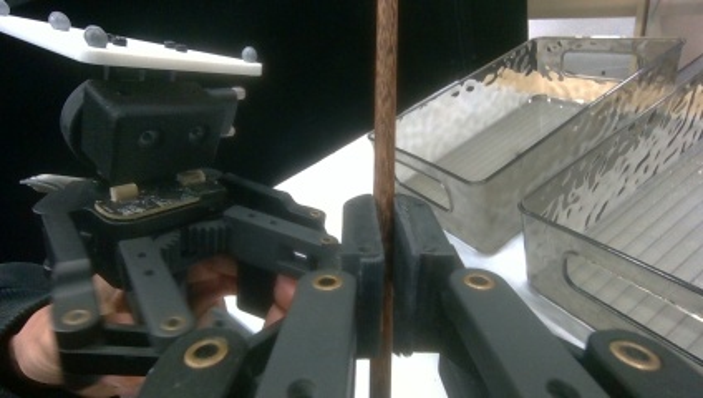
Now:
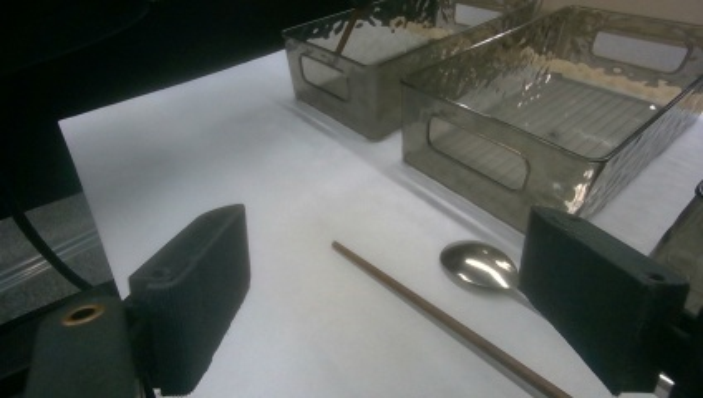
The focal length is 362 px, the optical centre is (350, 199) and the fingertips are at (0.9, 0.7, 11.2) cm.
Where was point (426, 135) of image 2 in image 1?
[563, 271]
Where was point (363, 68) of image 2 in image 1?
[468, 185]
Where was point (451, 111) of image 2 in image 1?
[596, 253]
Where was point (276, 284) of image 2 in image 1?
out of view
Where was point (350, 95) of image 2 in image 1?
[453, 205]
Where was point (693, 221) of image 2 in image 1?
out of view
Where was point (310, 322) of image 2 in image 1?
out of view
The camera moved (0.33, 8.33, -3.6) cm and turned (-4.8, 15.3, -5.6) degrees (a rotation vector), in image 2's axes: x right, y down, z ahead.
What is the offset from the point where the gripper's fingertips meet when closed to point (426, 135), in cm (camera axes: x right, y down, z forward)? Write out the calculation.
Match in image 1: (563, 271)
Lens distortion: small
Corrected for the turn = (563, 271) rotated by (4.8, -15.3, 5.6) degrees = (441, 248)
Disparity in y = 248 - 135 = 113 px
Pixels from centre = 248 - 199 = 49 px
Depth = (focal length * move down - pixels from centre * move ahead) / disparity = (362 * 8.33 - 49 * (-3.6)) / 113 = (3015.46 - (-176.4)) / 113 = 3191.86 / 113 = 28.2 cm
Right of the camera = (x - centre x) * depth / focal length = (426 - 350) * 28.2 / 362 = 5.9 cm
Down from the camera = (y - centre y) * depth / focal length = (135 - 199) * 28.2 / 362 = -5.0 cm
Offset = (right, down, depth) - fingertips = (5.9, -5.0, 28.2) - (0.9, 0.7, 11.2) = (5.0, -5.7, 17.0) cm
Would the fingertips close on that exact spot? no
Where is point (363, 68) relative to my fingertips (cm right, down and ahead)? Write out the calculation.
Match in image 1: (468, 185)
Lens distortion: small
Corrected for the turn = (468, 185) rotated by (4.8, -15.3, 5.6) degrees = (370, 162)
Disparity in y = 162 - 68 = 94 px
Pixels from centre = 162 - 199 = -37 px
Depth = (focal length * move down - pixels from centre * move ahead) / disparity = (362 * 8.33 - (-37) * (-3.6)) / 94 = (3015.46 - 133.2) / 94 = 2882.26 / 94 = 30.7 cm
Right of the camera = (x - centre x) * depth / focal length = (363 - 350) * 30.7 / 362 = 1.1 cm
Down from the camera = (y - centre y) * depth / focal length = (68 - 199) * 30.7 / 362 = -11.1 cm
Offset = (right, down, depth) - fingertips = (1.1, -11.1, 30.7) - (0.9, 0.7, 11.2) = (0.2, -11.8, 19.5) cm
Would the fingertips close on that exact spot? no
